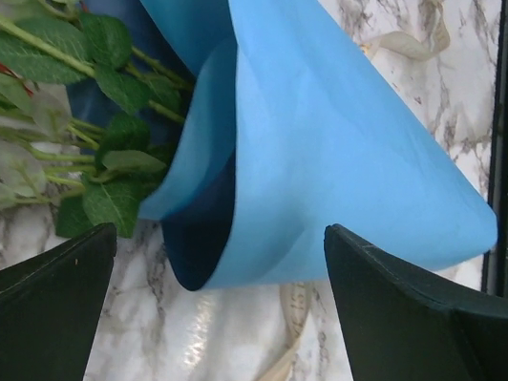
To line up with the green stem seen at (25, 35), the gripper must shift left.
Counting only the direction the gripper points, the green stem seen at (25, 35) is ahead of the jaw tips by 3.8 inches.
